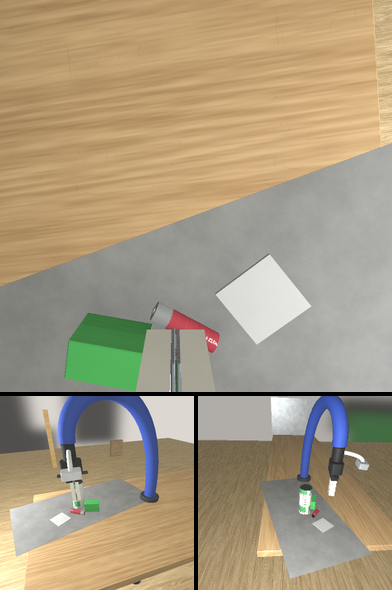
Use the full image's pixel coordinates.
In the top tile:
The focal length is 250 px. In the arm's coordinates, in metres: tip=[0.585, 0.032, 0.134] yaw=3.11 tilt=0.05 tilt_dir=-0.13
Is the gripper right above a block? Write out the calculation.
Block: at (106, 352)
Where the gripper would land: (181, 269)
Error right in the image ~ -0.060 m
Error up in the image ~ -0.056 m
Image right, in the arm's axes = (cos(yaw), sin(yaw)) = (cos(3.11), sin(3.11)) = (-1.000, 0.032)
Image up, in the arm's axes = (-sin(yaw), cos(yaw)) = (-0.032, -1.000)
Move = error right * image right + error up * image up = -0.060 * (-1.000, 0.032) + (-0.056) * (-0.032, -1.000) = (0.062, 0.054) m
Target = tip + move = (0.585, 0.032) + (0.062, 0.054) = (0.647, 0.086) m
Length of the move = sqrt(0.062**2 + 0.054**2) = 0.082 m
Lined up (within 0.02 m)? 0.082 >= 0.02, so no
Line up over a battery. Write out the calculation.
Battery: at (183, 322)
Where the gripper would land: (181, 269)
Error right in the image ~ 0.002 m
Error up in the image ~ -0.045 m
Image right, in the arm's axes = (cos(yaw), sin(yaw)) = (cos(3.11), sin(3.11)) = (-1.000, 0.032)
Image up, in the arm's axes = (-sin(yaw), cos(yaw)) = (-0.032, -1.000)
Move = error right * image right + error up * image up = 0.002 * (-1.000, 0.032) + (-0.045) * (-0.032, -1.000) = (-0.001, 0.045) m
Target = tip + move = (0.585, 0.032) + (-0.001, 0.045) = (0.584, 0.077) m
Length of the move = sqrt((-0.001)**2 + 0.045**2) = 0.045 m
Lined up before the move (within 0.02 m)? 0.045 >= 0.02, so no
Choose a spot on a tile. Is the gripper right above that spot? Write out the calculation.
Tile: at (262, 299)
Where the gripper would land: (181, 269)
Error right in the image ~ 0.077 m
Error up in the image ~ -0.027 m
Image right, in the arm's axes = (cos(yaw), sin(yaw)) = (cos(3.11), sin(3.11)) = (-1.000, 0.032)
Image up, in the arm's axes = (-sin(yaw), cos(yaw)) = (-0.032, -1.000)
Move = error right * image right + error up * image up = 0.077 * (-1.000, 0.032) + (-0.027) * (-0.032, -1.000) = (-0.076, 0.029) m
Target = tip + move = (0.585, 0.032) + (-0.076, 0.029) = (0.509, 0.061) m
Length of the move = sqrt((-0.076)**2 + 0.029**2) = 0.081 m
Lined up (within 0.02 m)? 0.081 >= 0.02, so no
